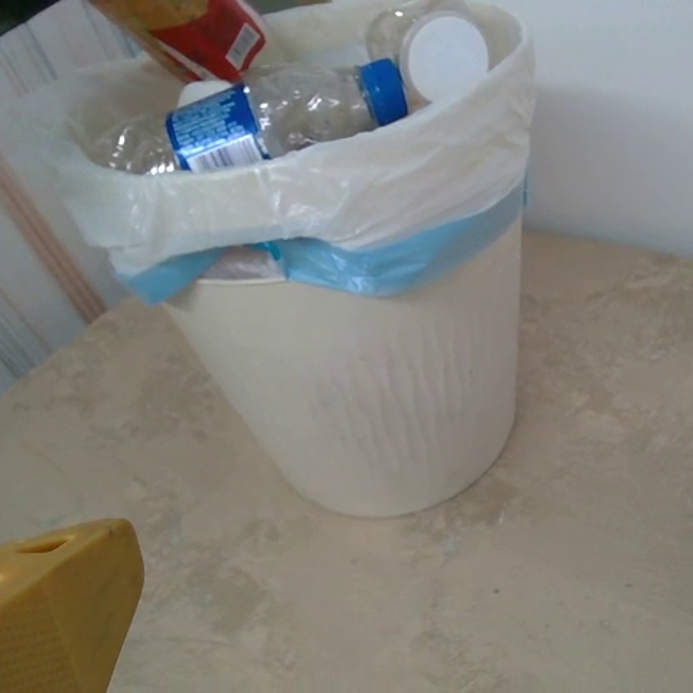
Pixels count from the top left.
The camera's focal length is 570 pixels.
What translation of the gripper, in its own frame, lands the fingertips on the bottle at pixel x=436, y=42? Right by 5mm, then up by 79mm, then forward by 214mm.
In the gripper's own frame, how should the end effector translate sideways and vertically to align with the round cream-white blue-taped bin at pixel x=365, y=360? Left by 31mm, then down by 71mm.
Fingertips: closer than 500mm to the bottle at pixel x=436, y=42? Yes.
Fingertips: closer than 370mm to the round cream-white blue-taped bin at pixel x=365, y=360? Yes.
